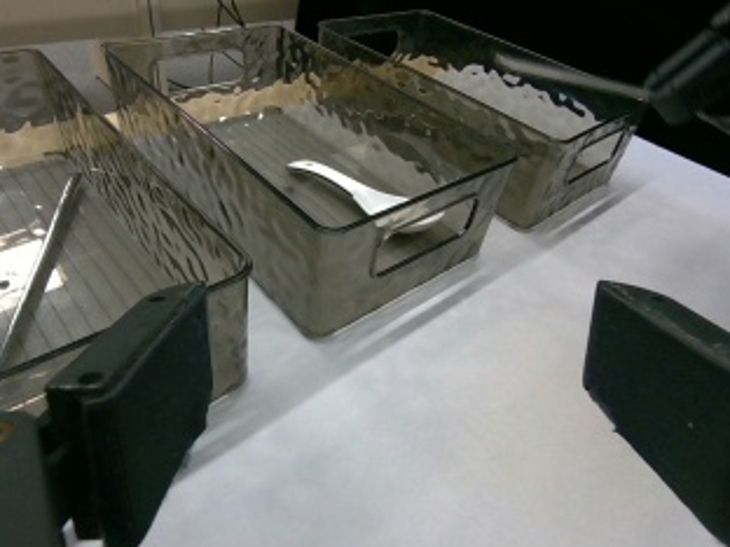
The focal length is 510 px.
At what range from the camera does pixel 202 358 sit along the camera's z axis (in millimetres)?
90

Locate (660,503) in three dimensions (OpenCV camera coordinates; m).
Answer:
(0.137, 0.106, 0.234)

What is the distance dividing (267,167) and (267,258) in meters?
0.15

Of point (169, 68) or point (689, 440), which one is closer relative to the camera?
point (689, 440)

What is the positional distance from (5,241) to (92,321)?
0.09 m

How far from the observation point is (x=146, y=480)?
0.07 metres

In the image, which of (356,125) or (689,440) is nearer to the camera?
(689,440)

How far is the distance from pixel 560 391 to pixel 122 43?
374 mm

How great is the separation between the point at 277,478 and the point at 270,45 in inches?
14.51

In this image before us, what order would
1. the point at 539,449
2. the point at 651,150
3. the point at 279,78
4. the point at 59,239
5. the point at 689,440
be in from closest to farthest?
the point at 689,440
the point at 539,449
the point at 59,239
the point at 279,78
the point at 651,150

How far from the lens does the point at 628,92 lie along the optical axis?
0.43m

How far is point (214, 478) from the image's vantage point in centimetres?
21.3

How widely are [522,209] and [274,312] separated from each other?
203 millimetres

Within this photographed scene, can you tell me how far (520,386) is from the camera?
27.4 cm

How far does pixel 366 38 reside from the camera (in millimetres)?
514

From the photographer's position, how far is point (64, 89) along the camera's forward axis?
313 mm

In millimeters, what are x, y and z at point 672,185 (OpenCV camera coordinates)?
(292, -83, 481)

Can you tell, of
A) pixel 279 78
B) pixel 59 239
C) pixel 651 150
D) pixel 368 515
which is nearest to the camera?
pixel 368 515

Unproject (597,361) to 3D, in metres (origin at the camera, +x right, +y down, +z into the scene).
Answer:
(0.042, 0.016, 0.092)

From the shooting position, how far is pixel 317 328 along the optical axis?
10.70 inches

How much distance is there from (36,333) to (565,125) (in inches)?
17.95

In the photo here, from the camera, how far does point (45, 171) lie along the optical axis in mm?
354

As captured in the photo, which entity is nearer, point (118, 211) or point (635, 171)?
point (118, 211)
